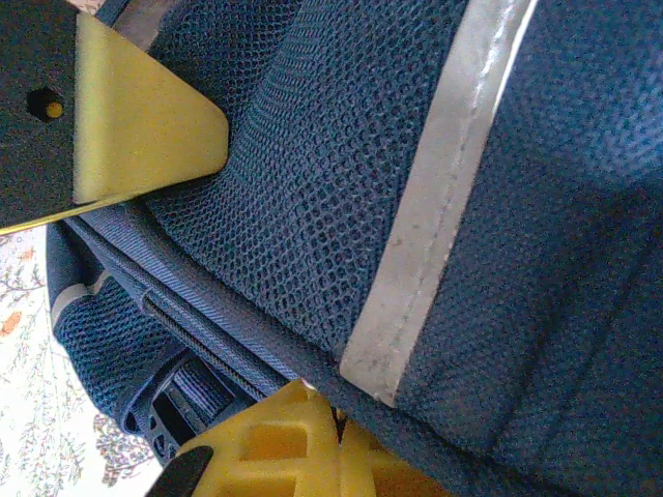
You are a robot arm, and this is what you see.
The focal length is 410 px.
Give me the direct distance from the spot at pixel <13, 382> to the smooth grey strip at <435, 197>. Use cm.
31.4 cm
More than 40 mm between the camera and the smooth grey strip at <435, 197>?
yep
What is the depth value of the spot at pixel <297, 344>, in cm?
7.7 cm
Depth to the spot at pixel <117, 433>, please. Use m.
0.198 m
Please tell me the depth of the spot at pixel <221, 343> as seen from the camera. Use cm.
9.6 cm
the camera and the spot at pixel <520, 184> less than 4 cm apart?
nope
